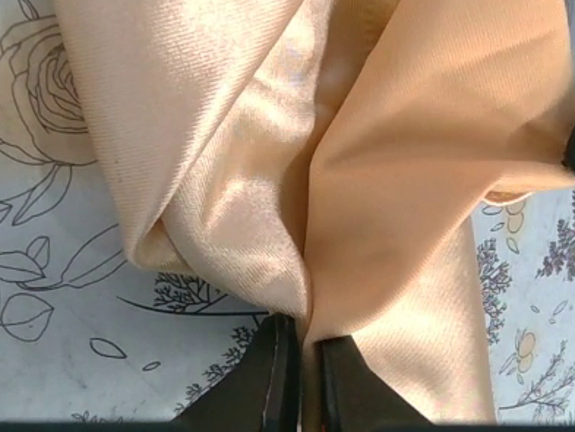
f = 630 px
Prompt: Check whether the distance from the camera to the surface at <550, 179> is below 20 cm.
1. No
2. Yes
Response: 2

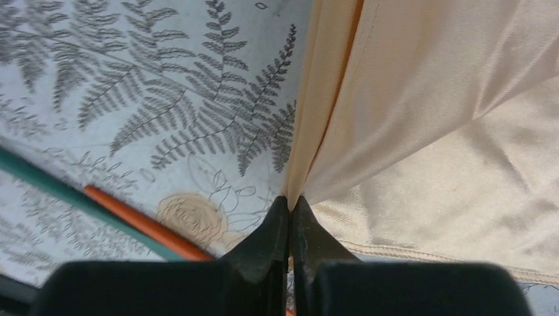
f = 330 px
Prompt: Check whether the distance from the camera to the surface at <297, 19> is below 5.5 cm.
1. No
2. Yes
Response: 1

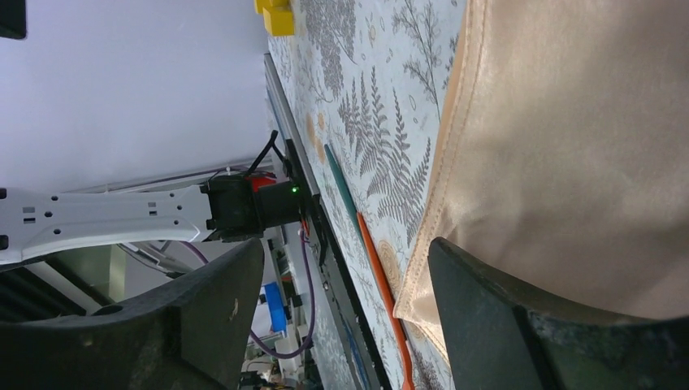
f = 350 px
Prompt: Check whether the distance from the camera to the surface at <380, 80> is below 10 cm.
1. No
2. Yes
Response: 1

